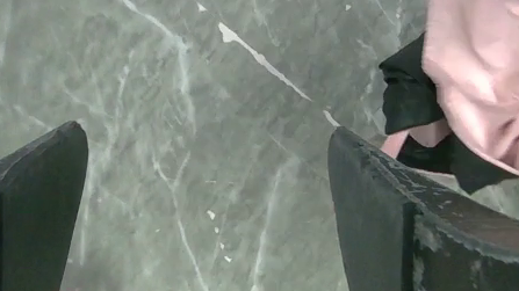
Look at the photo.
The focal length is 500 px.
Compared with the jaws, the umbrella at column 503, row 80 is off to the right.
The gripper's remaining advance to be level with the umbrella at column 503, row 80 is 7 cm.
